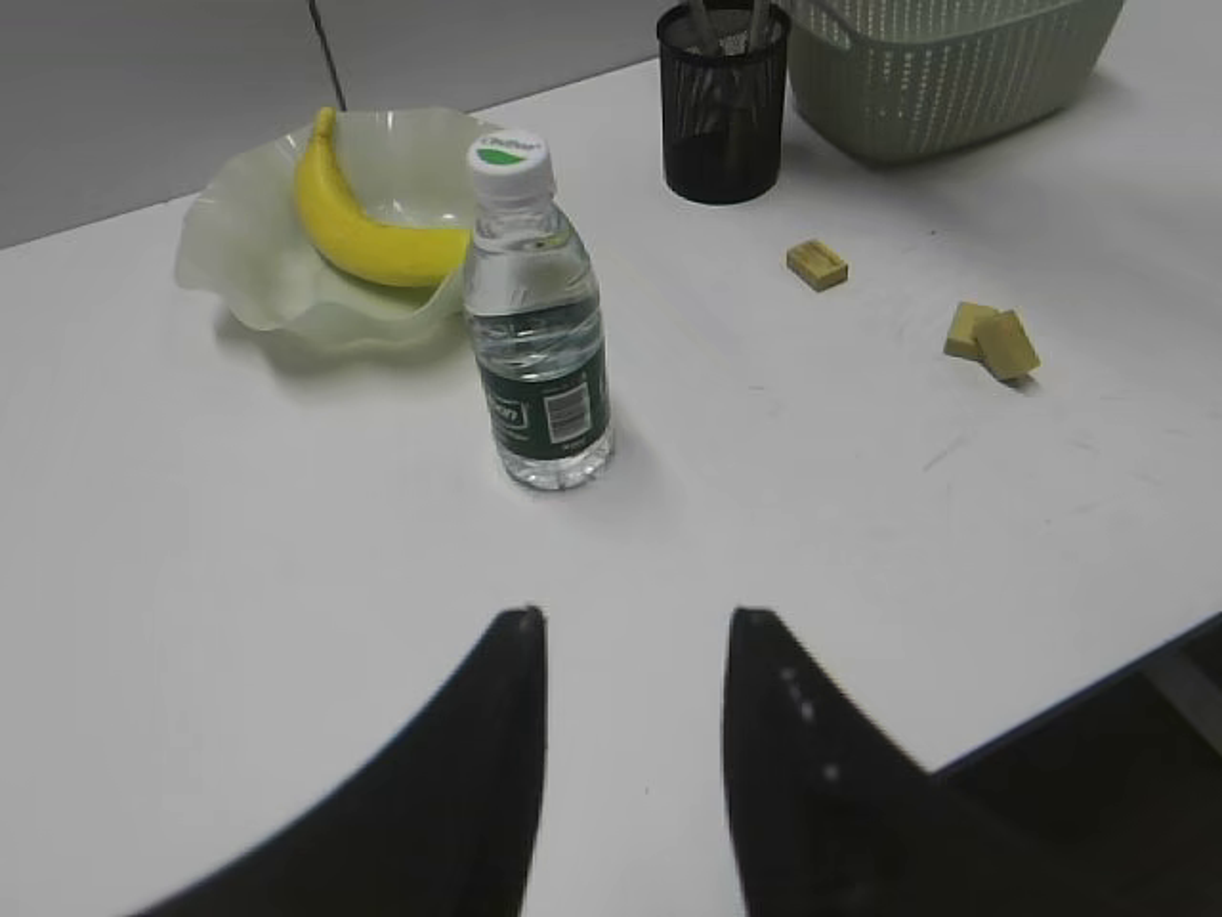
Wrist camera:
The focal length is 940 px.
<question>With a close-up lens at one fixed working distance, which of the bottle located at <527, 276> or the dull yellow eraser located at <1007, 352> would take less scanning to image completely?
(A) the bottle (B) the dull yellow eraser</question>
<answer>B</answer>
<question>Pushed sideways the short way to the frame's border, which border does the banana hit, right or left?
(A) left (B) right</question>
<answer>A</answer>
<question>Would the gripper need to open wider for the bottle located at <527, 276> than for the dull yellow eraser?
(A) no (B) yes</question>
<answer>B</answer>
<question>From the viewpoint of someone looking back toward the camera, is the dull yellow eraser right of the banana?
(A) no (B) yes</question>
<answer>A</answer>
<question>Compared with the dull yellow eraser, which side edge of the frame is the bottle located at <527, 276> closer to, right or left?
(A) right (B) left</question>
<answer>B</answer>
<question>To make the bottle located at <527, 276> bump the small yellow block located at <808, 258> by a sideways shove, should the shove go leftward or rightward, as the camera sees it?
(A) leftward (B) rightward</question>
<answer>B</answer>
